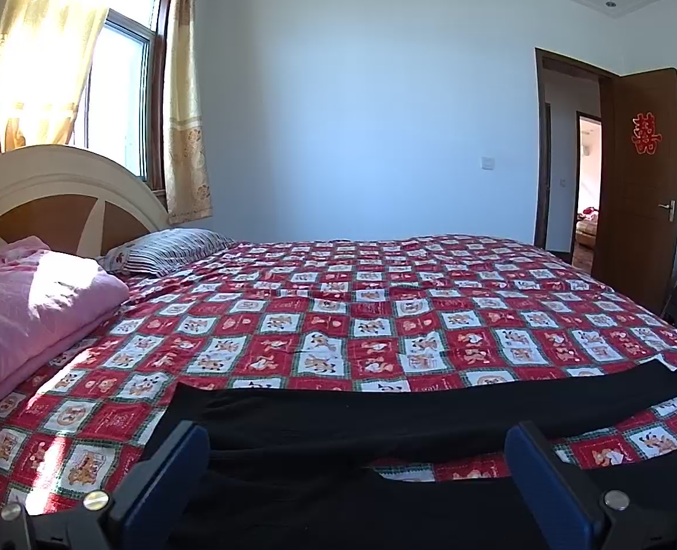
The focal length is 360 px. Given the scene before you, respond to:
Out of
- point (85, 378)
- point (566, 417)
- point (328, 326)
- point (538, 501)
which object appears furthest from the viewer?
point (328, 326)

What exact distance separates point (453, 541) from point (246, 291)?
0.809 m

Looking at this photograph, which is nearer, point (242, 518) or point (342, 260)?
point (242, 518)

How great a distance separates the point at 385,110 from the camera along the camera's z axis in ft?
7.516

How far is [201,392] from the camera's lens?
44.9cm

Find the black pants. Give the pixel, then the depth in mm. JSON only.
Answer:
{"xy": [366, 507], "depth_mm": 285}

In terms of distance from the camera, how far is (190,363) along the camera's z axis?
57.2cm

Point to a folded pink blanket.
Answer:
[11, 321]

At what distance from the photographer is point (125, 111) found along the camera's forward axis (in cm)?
157.7

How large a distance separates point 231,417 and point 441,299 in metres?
0.577

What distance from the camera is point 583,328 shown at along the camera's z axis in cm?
65.1

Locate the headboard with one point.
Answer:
[34,193]

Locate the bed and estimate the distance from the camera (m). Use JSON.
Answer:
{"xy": [342, 327], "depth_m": 0.718}

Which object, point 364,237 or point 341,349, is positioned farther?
point 364,237

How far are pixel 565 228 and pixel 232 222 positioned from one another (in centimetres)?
392.3

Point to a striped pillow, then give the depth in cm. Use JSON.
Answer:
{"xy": [168, 252], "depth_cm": 126.9}

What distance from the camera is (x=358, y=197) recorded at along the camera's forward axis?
245.8cm

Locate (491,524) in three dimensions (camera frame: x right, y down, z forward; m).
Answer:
(0.143, 0.227, 0.249)

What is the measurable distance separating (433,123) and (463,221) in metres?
0.745

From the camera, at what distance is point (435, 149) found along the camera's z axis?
2.352 metres

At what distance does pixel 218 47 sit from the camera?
215.5 centimetres

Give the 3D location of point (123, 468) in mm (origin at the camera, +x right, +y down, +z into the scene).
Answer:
(-259, 216, 317)
